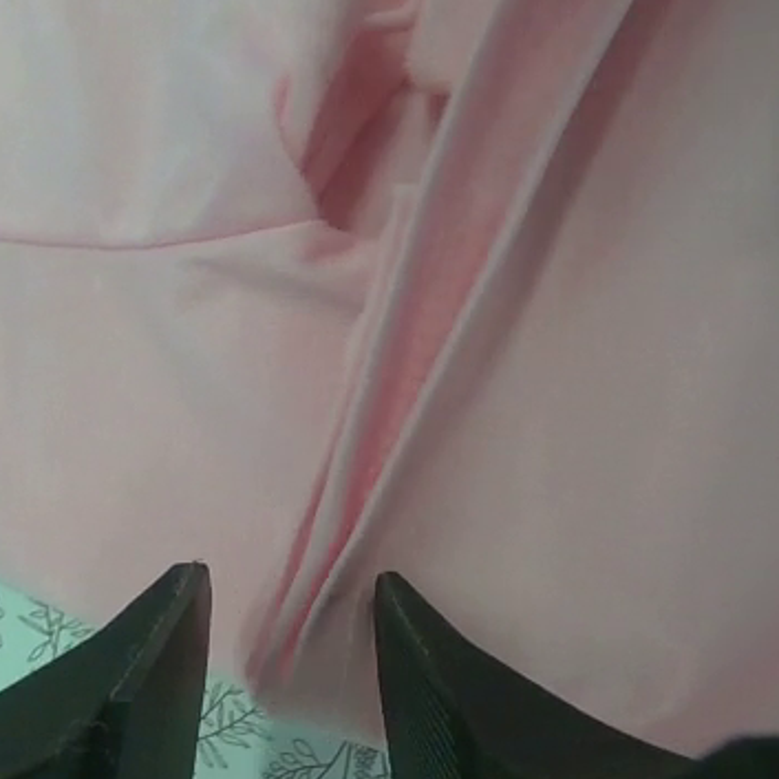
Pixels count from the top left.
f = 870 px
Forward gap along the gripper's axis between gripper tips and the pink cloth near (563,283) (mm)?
52 millimeters
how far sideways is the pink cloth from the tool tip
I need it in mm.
right by 52 millimeters
